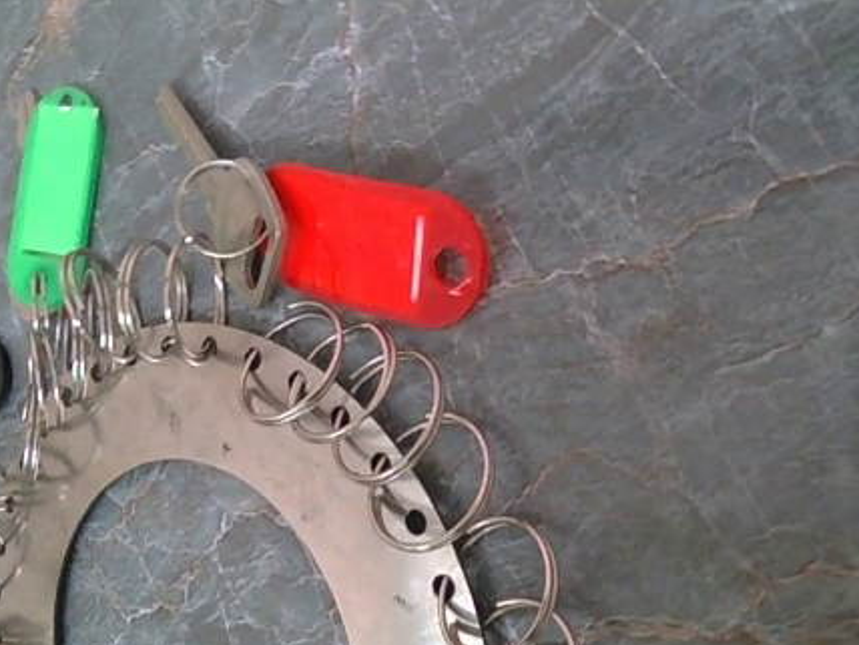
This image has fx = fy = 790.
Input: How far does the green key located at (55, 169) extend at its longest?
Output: ~4.9 cm
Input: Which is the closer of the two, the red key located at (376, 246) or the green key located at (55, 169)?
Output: The red key
